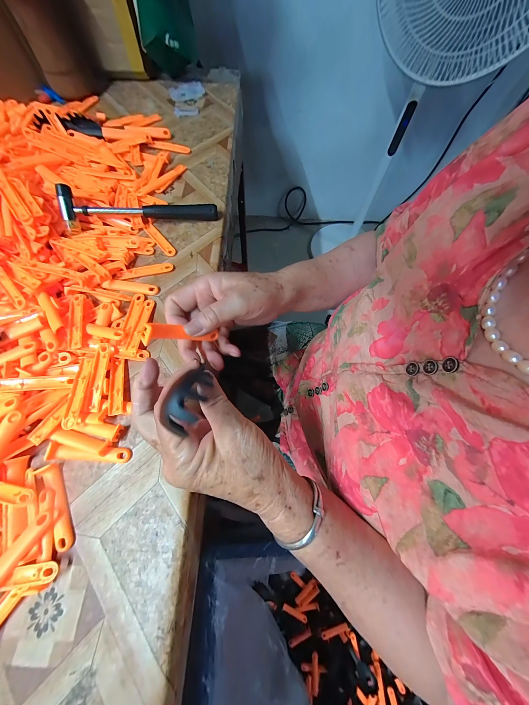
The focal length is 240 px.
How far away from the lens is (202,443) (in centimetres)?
17.2

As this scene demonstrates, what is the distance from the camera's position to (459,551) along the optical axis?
0.138m

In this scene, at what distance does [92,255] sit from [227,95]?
566 millimetres

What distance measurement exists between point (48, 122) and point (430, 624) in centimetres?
81.6

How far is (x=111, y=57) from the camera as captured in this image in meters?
0.570

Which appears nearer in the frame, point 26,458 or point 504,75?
point 26,458

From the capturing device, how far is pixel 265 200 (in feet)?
4.364

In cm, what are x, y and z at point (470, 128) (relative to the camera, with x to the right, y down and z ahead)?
(79.6, -86.0, 91.4)

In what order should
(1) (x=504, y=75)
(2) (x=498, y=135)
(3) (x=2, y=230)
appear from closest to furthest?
(2) (x=498, y=135) < (3) (x=2, y=230) < (1) (x=504, y=75)

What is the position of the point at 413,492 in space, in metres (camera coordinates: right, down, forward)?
(0.110, 0.104, 0.175)

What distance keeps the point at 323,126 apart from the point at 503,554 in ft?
4.582

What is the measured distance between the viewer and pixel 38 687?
0.591 ft

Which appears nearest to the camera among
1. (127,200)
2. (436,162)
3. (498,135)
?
(498,135)

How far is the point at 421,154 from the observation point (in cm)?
97.3

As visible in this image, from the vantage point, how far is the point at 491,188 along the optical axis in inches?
6.41

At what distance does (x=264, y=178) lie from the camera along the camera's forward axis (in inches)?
45.78

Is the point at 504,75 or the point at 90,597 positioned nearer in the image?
the point at 90,597

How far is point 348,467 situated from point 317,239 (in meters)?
1.368

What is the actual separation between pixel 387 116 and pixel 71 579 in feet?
5.358

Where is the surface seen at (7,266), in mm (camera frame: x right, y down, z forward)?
(-314, -105, 290)

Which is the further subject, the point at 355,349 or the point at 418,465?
the point at 355,349

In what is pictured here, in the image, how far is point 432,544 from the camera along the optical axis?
153 mm

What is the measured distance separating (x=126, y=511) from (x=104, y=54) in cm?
95.0
